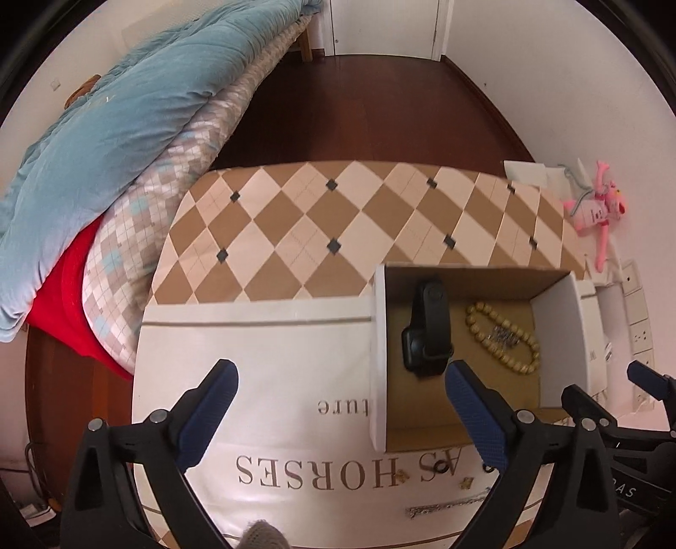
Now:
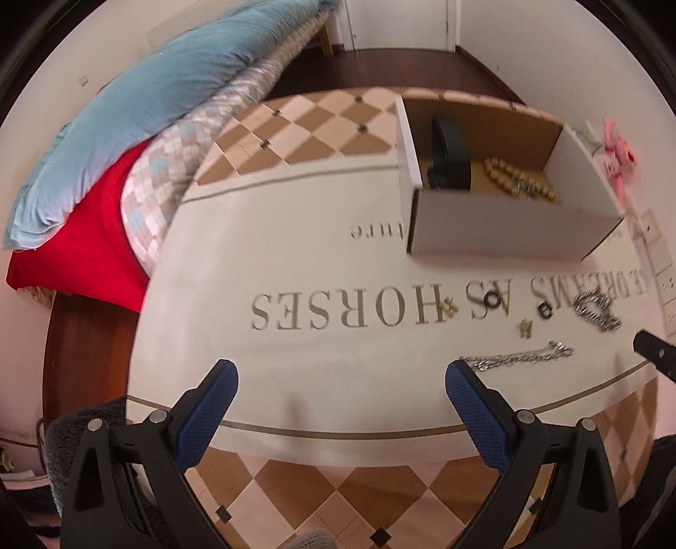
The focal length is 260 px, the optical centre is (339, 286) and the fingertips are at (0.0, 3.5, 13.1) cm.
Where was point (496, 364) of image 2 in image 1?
[434, 509]
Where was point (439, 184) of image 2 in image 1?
[411, 349]
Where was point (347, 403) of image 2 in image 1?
[320, 535]
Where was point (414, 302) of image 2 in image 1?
[372, 472]
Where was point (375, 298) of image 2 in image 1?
[340, 469]
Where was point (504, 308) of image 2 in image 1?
[451, 471]
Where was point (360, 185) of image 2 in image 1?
[328, 345]
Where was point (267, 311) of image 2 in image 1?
[250, 470]
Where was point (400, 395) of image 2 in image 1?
[359, 531]
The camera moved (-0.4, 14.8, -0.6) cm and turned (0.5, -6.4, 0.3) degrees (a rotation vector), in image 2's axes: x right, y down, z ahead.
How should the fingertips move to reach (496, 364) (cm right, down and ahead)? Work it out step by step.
Match in image 1: (434, 509)
Lens distortion: too large to triangulate
Depth by eye: about 15.0 cm
Right of the camera: about 10.8 cm
Down from the camera: about 5.3 cm
From the fingertips = (right, down, depth) - fingertips = (10.8, 5.3, 15.0) - (0.0, 3.5, 13.1) = (10.8, 1.8, 1.9) cm
If I closed now, would that point be between the fingertips? no
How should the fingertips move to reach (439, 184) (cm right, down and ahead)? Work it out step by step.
Match in image 1: (411, 349)
Lens distortion: too large to triangulate
Depth by eye: about 19.9 cm
Right of the camera: about 8.6 cm
Down from the camera: about -8.8 cm
From the fingertips = (right, down, depth) - fingertips = (8.6, -8.8, 19.9) - (0.0, 3.5, 13.1) = (8.6, -12.3, 6.8) cm
If I closed now, would that point be between the fingertips? no
